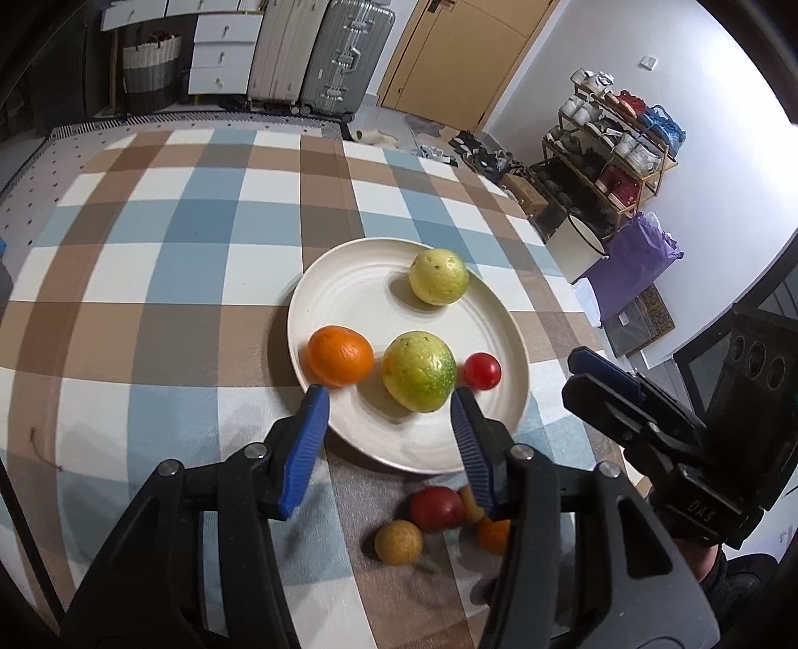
**Question:** If pixel size alone were used to judge real size, would that method overestimate or underestimate the small tan fruit @ (397,541) relative to the small red tomato @ (481,371)?
**Answer:** overestimate

**Question:** If this scene were split into depth-ordered layers for compositing, would the layer for the yellow fruit @ (439,276) sit below the layer for the orange @ (492,535)?
**Answer:** yes

**Question:** If a waterline drawn on the image rose steadily from its bottom edge, which of the small red tomato @ (481,371) or the orange @ (492,535) would it reach first?
**Answer:** the orange

